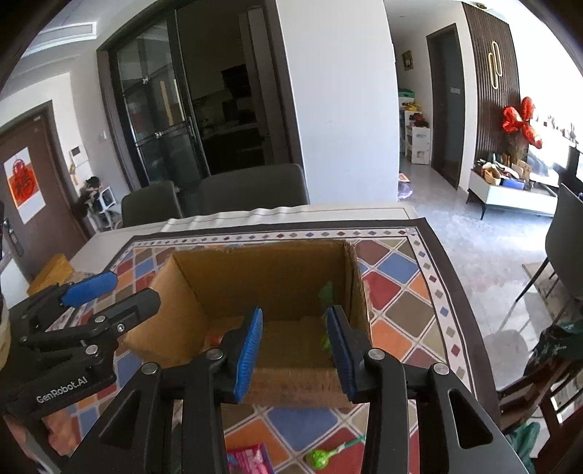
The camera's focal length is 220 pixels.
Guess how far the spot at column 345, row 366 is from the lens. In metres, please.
about 0.078 metres
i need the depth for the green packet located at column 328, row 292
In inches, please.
about 11.3 inches
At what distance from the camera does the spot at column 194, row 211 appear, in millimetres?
about 1609 millimetres
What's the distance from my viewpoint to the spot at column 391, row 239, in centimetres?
about 46.5 centimetres
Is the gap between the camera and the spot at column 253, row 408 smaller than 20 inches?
yes
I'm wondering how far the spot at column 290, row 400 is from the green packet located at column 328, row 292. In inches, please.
about 5.7 inches
